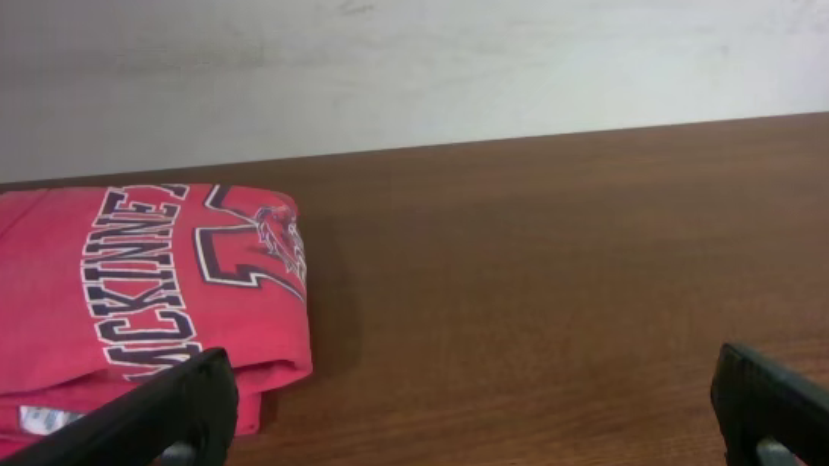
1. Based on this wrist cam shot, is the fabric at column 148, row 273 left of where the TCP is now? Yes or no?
yes
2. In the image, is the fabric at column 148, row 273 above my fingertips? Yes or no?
yes
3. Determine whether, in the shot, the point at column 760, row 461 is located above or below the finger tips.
below
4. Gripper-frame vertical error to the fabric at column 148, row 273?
0.091 meters down
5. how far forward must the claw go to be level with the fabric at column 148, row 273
about 0.163 meters
